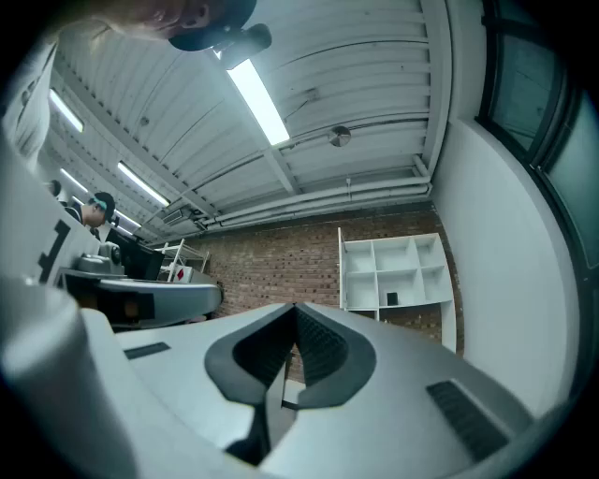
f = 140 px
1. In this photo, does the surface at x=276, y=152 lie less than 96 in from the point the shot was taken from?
yes
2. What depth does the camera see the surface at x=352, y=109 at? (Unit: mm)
1075 mm from the camera.
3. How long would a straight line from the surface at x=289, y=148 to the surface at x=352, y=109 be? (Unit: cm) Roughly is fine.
Somewhere around 82 cm.
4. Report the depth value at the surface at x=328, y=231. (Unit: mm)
Somewhere near 1902 mm.
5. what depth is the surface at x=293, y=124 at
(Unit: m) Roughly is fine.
The depth is 1.29 m.
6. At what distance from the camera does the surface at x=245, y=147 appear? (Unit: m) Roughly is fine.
1.54 m or so.
